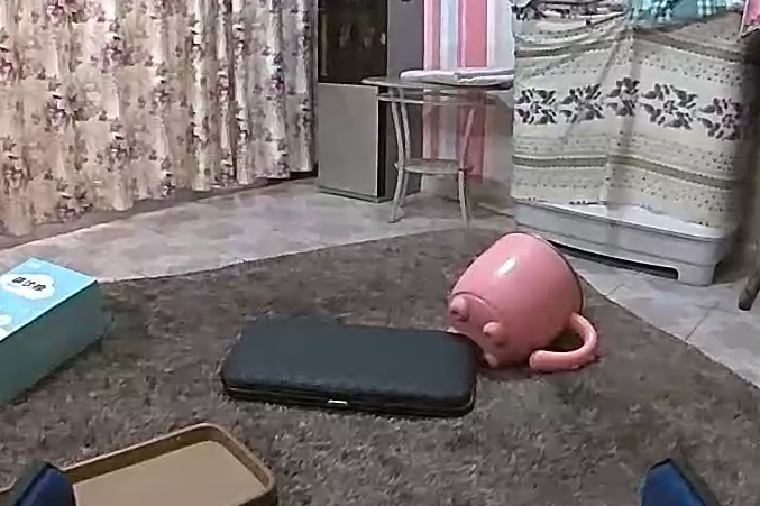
Query: Sorting the image centre and the light blue cardboard box located at (27,322) by x ascending, which comes first, the centre or the object?
Result: The object.
Query: If you guide a person facing the camera toward the light blue cardboard box located at (27,322) by clock directions, with 12 straight ahead, is it closer to 3 o'clock or 9 o'clock?
Result: 3 o'clock.
